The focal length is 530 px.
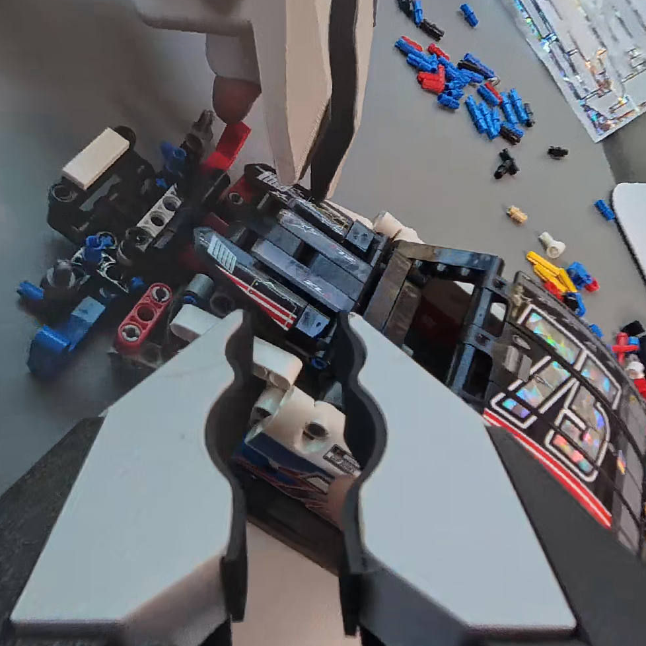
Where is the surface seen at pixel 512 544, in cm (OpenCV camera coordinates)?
(2.6, 3.0, 7.1)

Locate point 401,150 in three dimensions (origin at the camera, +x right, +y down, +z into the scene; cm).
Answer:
(4.1, -9.0, 29.3)

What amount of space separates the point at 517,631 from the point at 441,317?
127 mm

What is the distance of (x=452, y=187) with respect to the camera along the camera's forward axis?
30.4 cm

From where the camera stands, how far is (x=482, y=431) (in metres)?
0.092

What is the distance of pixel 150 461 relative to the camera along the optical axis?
3.26 inches

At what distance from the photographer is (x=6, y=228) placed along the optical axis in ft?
0.560

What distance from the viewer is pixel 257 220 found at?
6.47 inches

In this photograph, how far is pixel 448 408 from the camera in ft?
0.321

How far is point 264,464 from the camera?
160mm

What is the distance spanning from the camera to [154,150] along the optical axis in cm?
21.2

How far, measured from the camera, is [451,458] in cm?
8.6

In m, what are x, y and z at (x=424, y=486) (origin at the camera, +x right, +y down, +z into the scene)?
(0.015, 0.025, 0.080)
